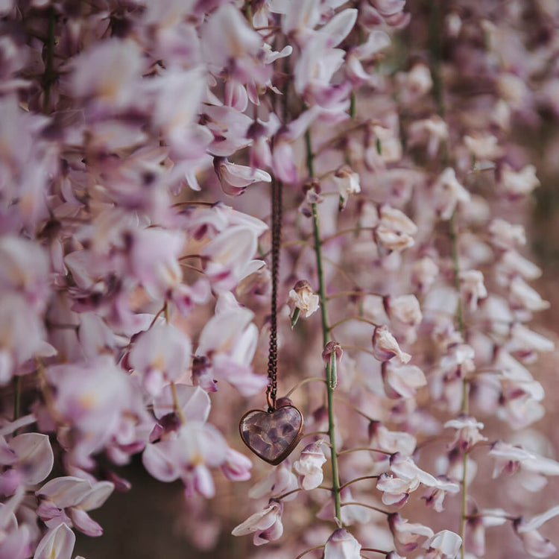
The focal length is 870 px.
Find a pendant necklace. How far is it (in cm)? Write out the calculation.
Position in the image: (276, 419)
Endpoints: (272, 462), (276, 182)
Size in the image = sqrt((276 - 272)**2 + (462 - 182)**2) = 280 px
True size ~ 10.0 cm
Depth = focal length * true size / size in the image = 870 * 10.0 / 280 = 31.1 cm
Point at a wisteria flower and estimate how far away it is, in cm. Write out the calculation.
Position in the image: (72, 502)
Endpoints: (39, 504), (108, 497)
Size in the image = sqrt((108 - 39)**2 + (504 - 497)**2) = 69 px
True size ~ 2.3 cm
Depth = focal length * true size / size in the image = 870 * 2.3 / 69 = 29.0 cm
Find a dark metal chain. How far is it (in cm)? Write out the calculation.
Position in the image: (275, 281)
Endpoints: (270, 411), (275, 180)
Size in the image = sqrt((275 - 270)**2 + (411 - 180)**2) = 231 px
True size ~ 8.9 cm
Depth = focal length * true size / size in the image = 870 * 8.9 / 231 = 33.5 cm
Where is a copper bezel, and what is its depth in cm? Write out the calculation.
Position in the image: (287, 448)
Endpoints: (238, 428), (298, 441)
Size in the image = sqrt((298 - 238)**2 + (441 - 428)**2) = 61 px
True size ~ 2.2 cm
Depth = focal length * true size / size in the image = 870 * 2.2 / 61 = 31.4 cm
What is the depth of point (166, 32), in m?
0.247
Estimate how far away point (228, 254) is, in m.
0.268
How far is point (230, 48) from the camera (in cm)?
25.7
